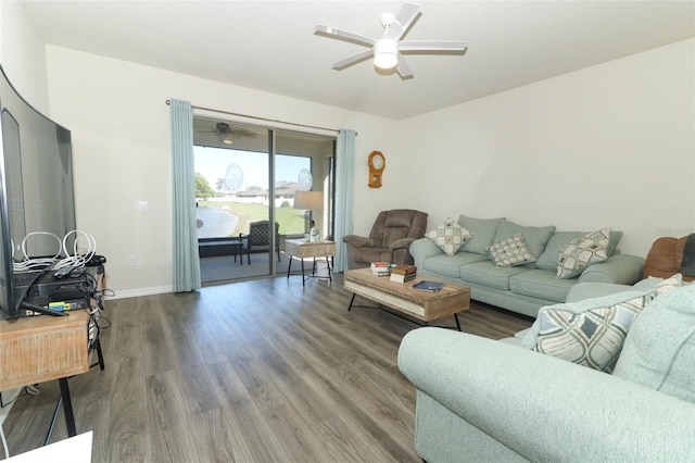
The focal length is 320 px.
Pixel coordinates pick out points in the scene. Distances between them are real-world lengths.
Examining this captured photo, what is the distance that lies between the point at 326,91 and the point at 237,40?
153 cm

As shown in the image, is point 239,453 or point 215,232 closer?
point 239,453

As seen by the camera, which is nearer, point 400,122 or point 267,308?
point 267,308

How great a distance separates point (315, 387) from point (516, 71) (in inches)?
147

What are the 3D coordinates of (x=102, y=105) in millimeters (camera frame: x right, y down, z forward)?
(-2628, -1346, 3414)

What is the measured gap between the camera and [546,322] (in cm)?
108

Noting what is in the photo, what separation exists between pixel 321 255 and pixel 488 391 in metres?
3.66

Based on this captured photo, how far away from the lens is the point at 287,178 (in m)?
4.94

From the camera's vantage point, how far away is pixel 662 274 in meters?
2.62

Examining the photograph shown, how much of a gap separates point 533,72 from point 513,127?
72 cm

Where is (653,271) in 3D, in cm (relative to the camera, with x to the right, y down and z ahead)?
(257, 33, 267)

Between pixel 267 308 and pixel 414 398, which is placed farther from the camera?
pixel 267 308

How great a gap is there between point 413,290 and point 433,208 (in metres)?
2.79

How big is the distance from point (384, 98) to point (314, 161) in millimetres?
1526

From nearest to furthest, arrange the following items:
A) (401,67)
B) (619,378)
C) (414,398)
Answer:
(619,378)
(414,398)
(401,67)

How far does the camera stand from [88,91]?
3.34m

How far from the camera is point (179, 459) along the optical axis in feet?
4.72

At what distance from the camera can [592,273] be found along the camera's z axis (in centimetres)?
271

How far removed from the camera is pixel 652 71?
9.86 feet

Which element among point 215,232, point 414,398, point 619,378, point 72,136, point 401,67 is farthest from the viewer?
point 215,232

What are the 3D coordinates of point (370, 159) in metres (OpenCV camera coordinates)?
(0.40, -1.23, 5.41)

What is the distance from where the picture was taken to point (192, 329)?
2.82 metres

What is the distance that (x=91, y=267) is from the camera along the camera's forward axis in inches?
87.5
